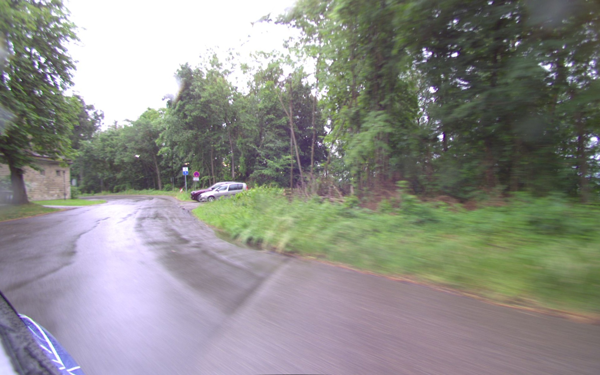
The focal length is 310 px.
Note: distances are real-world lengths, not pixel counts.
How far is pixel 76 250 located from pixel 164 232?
3.34m

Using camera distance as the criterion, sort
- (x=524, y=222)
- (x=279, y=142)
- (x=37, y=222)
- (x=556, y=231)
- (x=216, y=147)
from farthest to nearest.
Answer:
(x=216, y=147) → (x=279, y=142) → (x=37, y=222) → (x=524, y=222) → (x=556, y=231)

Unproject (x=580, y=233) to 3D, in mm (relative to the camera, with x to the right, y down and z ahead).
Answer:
(4602, 735, 5030)

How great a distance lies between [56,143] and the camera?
2293 centimetres

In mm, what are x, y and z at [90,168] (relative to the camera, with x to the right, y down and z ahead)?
(-47460, -4107, 72280)

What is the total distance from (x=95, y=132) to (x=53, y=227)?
70.0 m

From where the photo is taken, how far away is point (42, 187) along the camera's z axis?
3497cm

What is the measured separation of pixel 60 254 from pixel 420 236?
8585mm

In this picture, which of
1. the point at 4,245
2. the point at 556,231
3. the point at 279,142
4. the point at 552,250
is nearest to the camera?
the point at 552,250

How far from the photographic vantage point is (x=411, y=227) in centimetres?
754

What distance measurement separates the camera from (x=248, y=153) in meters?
47.1

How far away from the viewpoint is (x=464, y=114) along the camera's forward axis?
9607mm

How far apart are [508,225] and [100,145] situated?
232 feet

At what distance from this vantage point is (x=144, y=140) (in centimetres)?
6456

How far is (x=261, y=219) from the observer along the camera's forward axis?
35.5 ft

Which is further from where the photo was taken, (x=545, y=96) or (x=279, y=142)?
(x=279, y=142)

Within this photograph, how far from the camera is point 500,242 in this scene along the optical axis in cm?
568

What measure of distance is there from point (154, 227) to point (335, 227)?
28.0ft

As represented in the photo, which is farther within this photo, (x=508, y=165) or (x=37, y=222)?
(x=37, y=222)

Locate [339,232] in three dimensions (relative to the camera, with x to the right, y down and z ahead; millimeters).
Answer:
(1034, 1051, 7334)

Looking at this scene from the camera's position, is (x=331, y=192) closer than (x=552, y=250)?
No

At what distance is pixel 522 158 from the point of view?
29.0 feet

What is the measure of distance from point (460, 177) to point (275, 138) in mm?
30220
